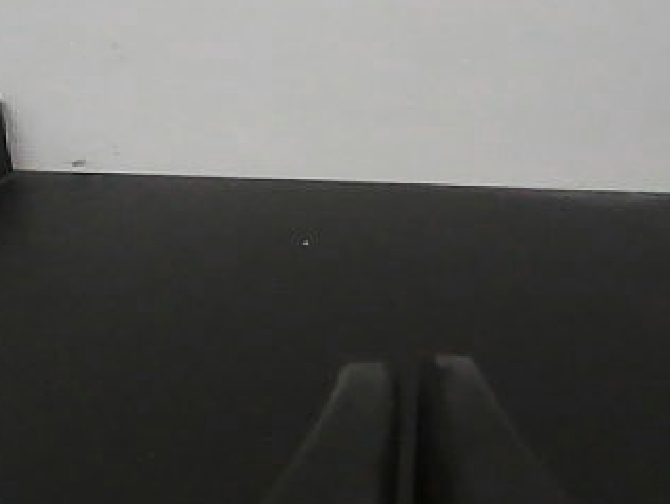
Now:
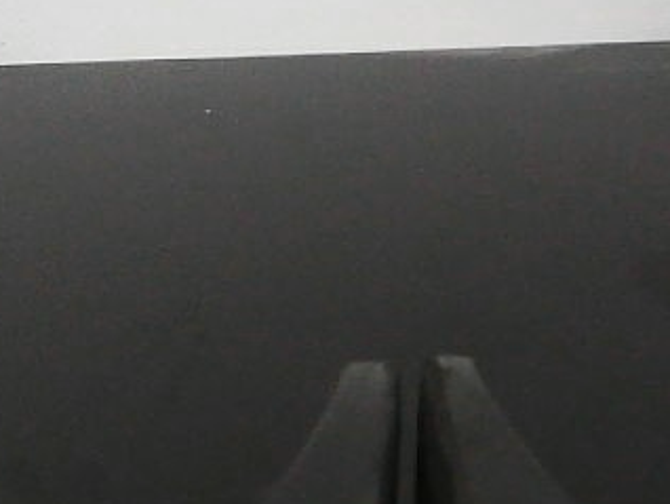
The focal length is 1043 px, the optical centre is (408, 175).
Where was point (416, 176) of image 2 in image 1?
[505, 335]
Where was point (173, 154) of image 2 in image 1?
[271, 290]
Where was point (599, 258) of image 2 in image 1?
out of view
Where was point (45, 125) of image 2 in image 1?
[151, 246]
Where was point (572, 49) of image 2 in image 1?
[665, 198]
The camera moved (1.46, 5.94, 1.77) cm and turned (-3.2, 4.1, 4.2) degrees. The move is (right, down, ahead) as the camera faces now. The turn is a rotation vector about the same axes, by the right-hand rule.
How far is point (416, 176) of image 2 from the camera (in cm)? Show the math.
In image 1: (505, 335)
Lens distortion: small
With the camera's turn undone = (505, 335) rotated by (3.2, -4.1, -4.2) degrees = (439, 271)
Parallax in y = 271 − 176 = 95 px
Pixels from centre = 271 − 175 = 96 px
Depth = (focal length × move down − pixels from centre × move ahead) ÷ parallax = (1043 × 5.94 − 96 × 1.77) ÷ 95 = (6195.42 − 169.92) ÷ 95 = 6025.5 ÷ 95 = 63.4 cm
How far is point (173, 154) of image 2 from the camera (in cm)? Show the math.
In image 1: (271, 290)
Lens distortion: small
With the camera's turn undone = (271, 290) rotated by (3.2, -4.1, -4.2) degrees = (202, 245)
Parallax in y = 245 − 154 = 91 px
Pixels from centre = 245 − 175 = 70 px
Depth = (focal length × move down − pixels from centre × move ahead) ÷ parallax = (1043 × 5.94 − 70 × 1.77) ÷ 91 = (6195.42 − 123.9) ÷ 91 = 6071.52 ÷ 91 = 66.7 cm
